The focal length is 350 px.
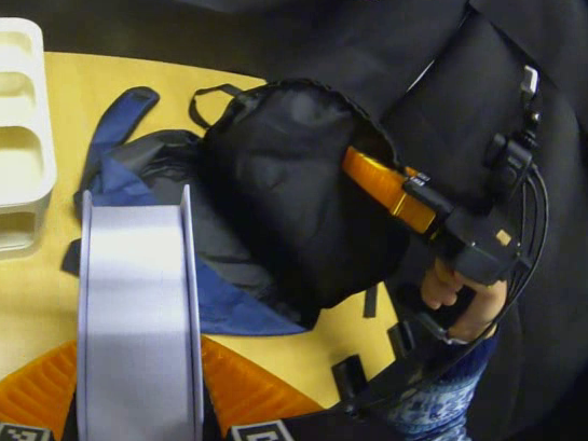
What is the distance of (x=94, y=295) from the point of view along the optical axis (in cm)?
10.7

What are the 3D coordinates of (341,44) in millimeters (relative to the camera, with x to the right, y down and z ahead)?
(150, -438, 709)

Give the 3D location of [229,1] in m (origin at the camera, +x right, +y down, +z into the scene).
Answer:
(-0.076, -0.469, 0.537)

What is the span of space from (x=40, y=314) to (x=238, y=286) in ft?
0.819

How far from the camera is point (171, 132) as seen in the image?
0.441 m

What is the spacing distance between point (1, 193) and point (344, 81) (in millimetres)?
805

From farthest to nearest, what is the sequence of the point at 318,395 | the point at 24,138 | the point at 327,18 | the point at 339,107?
the point at 327,18 → the point at 318,395 → the point at 339,107 → the point at 24,138

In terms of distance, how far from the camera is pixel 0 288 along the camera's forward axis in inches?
9.81

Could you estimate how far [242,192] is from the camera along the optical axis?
1.370 ft

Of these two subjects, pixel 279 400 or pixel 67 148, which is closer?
pixel 279 400

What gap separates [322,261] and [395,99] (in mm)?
689

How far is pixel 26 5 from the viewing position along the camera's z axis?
0.322 meters

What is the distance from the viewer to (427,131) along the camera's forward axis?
3.420 feet

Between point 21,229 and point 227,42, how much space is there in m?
0.589

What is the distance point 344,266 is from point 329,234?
0.050 meters

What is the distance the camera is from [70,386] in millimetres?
85

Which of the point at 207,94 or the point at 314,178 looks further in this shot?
the point at 207,94

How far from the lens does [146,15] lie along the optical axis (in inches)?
19.16

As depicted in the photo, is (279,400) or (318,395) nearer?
(279,400)

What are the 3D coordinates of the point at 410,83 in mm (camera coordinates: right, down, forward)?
(359, -393, 855)

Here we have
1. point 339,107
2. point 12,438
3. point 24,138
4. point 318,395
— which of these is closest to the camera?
point 12,438

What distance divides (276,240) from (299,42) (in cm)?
52.4

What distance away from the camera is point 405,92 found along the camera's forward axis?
88.2 cm
